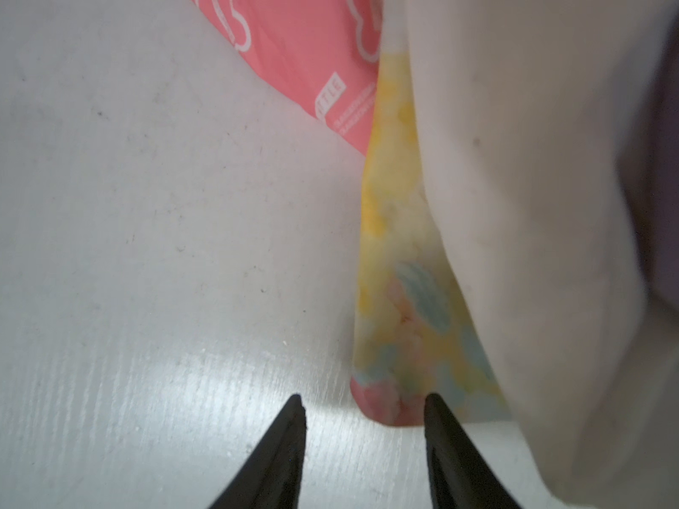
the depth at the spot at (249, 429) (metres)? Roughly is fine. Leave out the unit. 0.13
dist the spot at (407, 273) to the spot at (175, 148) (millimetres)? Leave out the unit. 112
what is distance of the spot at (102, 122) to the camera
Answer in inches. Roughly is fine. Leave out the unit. 5
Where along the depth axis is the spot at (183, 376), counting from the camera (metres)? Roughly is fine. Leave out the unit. 0.13
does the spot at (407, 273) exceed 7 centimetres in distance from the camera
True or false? True
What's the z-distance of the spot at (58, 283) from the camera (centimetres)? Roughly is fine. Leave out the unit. 14
